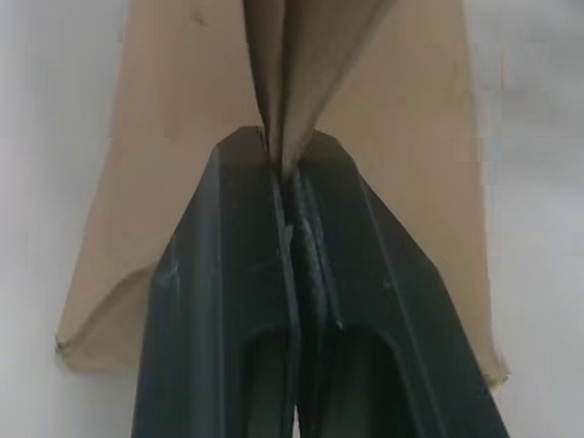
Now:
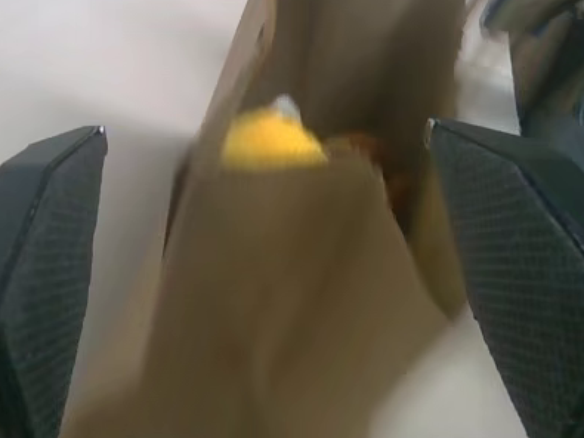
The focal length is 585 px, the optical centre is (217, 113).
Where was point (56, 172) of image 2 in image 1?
on the gripper
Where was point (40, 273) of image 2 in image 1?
on the gripper
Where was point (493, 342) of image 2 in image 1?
on the gripper
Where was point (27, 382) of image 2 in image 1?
on the gripper
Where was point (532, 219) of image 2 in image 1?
on the gripper
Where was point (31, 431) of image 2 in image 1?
on the gripper
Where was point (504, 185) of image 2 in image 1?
on the gripper
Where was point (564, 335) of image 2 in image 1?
on the gripper
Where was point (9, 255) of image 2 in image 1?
on the gripper
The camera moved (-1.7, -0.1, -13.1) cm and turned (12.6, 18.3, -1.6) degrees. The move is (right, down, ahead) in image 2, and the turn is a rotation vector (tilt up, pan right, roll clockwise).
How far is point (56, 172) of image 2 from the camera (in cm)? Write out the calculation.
Same point in image 1: it moves with the camera, so can't triangulate
Estimated depth ~ 7.7 cm
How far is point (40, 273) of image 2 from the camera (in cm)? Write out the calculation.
Same point in image 1: it moves with the camera, so can't triangulate
Estimated depth ~ 6.7 cm
